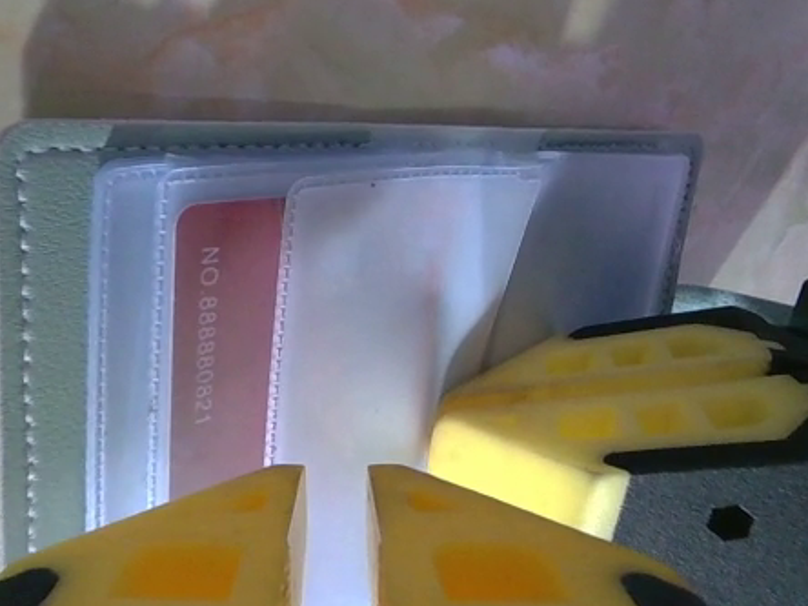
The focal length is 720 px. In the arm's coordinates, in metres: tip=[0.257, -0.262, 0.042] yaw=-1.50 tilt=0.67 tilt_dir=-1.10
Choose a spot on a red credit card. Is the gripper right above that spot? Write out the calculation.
Red credit card: pixel (222, 343)
Spot straight below the gripper: (259, 396)
Error right in the picture ≈ -0.006 m
Error up in the picture ≈ 0.010 m
Picture right, in the arm's axes = (cos(yaw), sin(yaw)) = (cos(-1.50), sin(-1.50)) = (0.071, -0.997)
Picture up, in the arm's axes = (-sin(yaw), cos(yaw)) = (0.997, 0.071)
Move = error right * picture right + error up * picture up = -0.006 * (0.071, -0.997) + 0.010 * (0.997, 0.071) = (0.010, 0.007) m
New position = tip + move = (0.257, -0.262) + (0.010, 0.007) = (0.267, -0.255) m
Distance to move = sqrt(0.010^2 + 0.007^2) = 0.012 m
Lined up (within 0.02 m)? 0.012 < 0.02, so yes
